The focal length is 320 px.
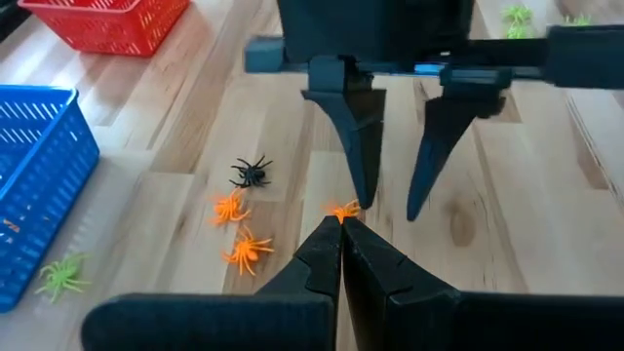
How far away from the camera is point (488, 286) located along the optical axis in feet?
0.633

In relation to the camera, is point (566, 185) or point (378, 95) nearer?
point (378, 95)

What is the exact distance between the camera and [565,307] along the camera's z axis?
0.116 feet

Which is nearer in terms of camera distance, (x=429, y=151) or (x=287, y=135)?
(x=429, y=151)

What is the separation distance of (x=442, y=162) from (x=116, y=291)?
0.209 metres

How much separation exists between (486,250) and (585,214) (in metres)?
0.081

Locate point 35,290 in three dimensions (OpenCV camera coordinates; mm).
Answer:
(-177, 71, 199)

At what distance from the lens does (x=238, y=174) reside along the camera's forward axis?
9.63 inches

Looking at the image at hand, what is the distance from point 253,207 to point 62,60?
11.24 inches

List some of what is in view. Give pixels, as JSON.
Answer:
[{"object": "orange spider", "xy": [342, 211]}]

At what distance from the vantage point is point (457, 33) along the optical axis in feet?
0.464

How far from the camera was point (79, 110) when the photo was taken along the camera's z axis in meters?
0.223

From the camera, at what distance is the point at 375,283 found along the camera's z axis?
6.7cm

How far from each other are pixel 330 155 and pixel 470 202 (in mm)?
109

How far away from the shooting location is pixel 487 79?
135 millimetres

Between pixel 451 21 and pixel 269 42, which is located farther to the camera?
pixel 269 42

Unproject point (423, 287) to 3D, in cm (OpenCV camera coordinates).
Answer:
(2.1, 2.1, 6.1)

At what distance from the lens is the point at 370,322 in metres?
0.072
